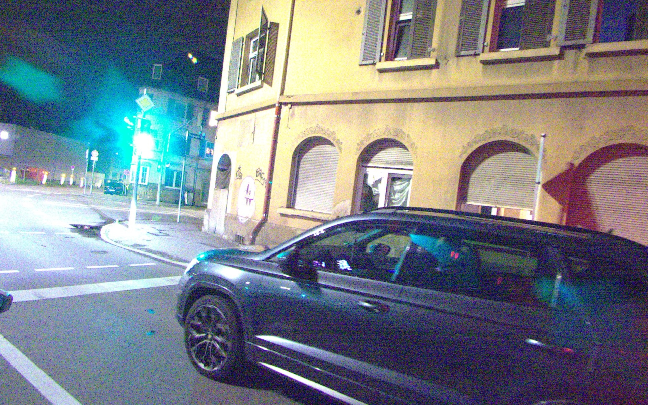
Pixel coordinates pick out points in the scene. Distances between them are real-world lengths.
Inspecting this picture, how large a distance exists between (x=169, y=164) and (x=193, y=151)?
15.0ft

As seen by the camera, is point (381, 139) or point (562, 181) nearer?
point (562, 181)

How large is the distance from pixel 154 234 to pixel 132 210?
29.2 ft

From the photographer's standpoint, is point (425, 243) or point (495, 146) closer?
point (425, 243)

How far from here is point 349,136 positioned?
304 inches

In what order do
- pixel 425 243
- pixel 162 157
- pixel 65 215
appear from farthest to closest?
1. pixel 162 157
2. pixel 65 215
3. pixel 425 243

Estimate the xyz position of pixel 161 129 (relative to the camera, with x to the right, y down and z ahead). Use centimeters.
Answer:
(-1466, -710, 2977)

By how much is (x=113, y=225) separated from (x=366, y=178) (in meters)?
8.54

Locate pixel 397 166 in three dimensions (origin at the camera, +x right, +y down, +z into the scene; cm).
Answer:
(161, -96, 740)

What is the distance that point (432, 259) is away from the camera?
6.83 ft

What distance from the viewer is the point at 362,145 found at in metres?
7.57

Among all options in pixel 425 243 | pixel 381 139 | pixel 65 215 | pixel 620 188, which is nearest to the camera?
pixel 425 243

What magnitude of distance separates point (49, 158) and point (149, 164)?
162 feet

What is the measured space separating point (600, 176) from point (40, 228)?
13.1 metres

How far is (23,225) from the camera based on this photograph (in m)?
9.29

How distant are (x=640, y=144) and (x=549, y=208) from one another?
1.59 meters

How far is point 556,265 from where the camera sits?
5.85 feet

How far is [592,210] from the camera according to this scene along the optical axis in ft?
19.0

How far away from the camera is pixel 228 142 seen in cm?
1100

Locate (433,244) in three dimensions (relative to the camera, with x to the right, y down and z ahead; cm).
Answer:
(70, 21, 217)

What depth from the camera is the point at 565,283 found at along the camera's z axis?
5.91 feet

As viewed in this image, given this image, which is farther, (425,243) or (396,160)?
(396,160)

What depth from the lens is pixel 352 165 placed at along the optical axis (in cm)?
767
